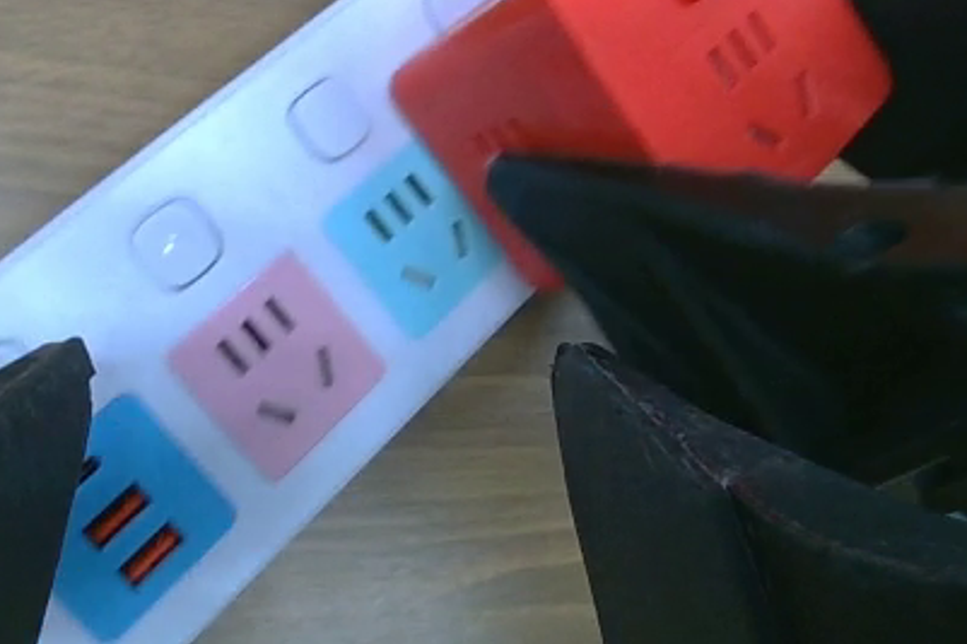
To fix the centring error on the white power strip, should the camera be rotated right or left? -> Left.
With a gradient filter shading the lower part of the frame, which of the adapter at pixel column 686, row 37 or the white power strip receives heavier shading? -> The white power strip.
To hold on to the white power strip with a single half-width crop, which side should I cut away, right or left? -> Right.
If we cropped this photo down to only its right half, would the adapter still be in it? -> Yes.
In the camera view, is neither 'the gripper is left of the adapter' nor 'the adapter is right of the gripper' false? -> Yes.
